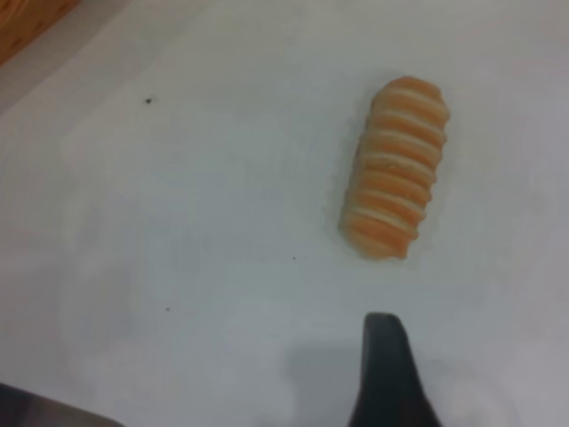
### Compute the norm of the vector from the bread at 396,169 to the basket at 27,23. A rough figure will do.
Looks like 30 centimetres.

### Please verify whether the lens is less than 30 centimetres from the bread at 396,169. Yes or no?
no

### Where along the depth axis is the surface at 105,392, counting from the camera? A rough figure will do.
Somewhere near 40 centimetres.

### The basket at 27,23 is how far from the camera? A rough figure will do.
Maybe 42 centimetres.

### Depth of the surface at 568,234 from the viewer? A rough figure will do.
About 43 centimetres from the camera.

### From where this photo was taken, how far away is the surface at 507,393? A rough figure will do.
About 40 centimetres from the camera.

